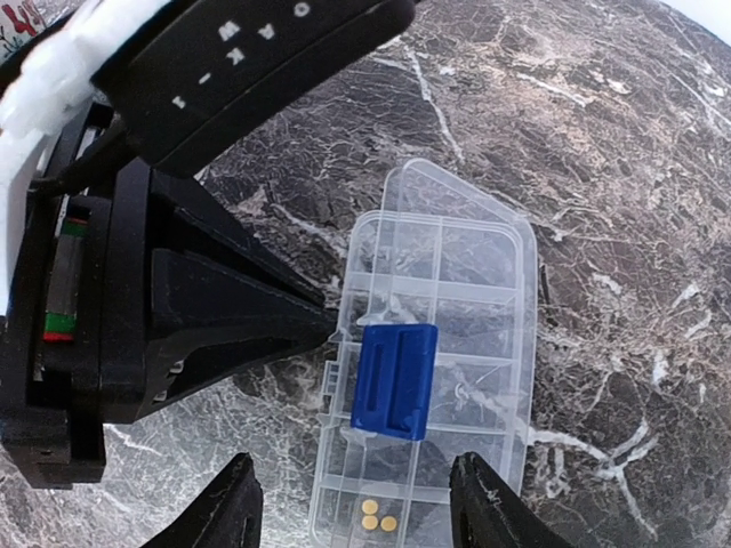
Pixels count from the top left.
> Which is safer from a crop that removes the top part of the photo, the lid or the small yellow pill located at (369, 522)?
the small yellow pill
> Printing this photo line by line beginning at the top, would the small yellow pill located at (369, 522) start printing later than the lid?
yes
